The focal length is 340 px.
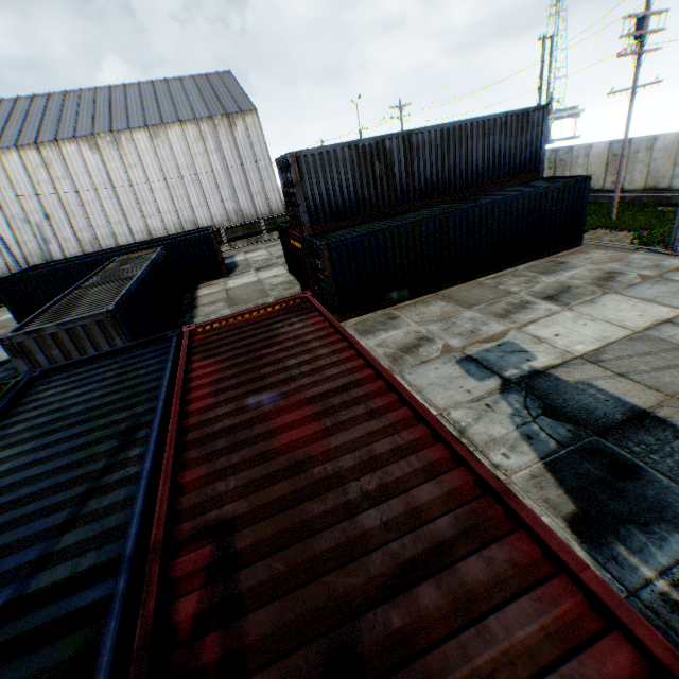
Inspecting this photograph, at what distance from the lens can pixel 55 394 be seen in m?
5.31

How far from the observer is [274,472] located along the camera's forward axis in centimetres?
307

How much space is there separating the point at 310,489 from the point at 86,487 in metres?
2.29

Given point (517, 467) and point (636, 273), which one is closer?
point (517, 467)

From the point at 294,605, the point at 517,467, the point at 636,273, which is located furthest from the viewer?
the point at 636,273

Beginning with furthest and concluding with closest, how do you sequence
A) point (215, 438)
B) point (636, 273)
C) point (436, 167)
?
point (436, 167) > point (636, 273) > point (215, 438)

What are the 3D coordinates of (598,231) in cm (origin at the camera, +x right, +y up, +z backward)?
(1347, 559, -1762)

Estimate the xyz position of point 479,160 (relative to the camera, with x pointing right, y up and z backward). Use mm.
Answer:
(6219, 7968, -15133)

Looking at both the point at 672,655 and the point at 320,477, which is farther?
the point at 320,477

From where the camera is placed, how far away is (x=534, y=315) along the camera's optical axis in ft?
35.0

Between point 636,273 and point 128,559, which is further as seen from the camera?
point 636,273

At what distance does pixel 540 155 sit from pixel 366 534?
19.3 m

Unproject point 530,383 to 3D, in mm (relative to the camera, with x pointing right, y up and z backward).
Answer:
(4446, -1022, -7883)

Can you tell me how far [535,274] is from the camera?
44.8 ft

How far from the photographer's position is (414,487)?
2.66m

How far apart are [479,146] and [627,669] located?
17.3 metres

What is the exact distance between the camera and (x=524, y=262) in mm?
14914

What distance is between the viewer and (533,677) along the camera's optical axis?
164 cm

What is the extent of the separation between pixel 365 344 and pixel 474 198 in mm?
9071

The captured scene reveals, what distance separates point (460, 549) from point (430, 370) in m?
7.05

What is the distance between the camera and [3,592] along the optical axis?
251 centimetres

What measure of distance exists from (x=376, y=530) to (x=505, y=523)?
34.8 inches

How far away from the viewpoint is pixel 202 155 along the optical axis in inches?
1260
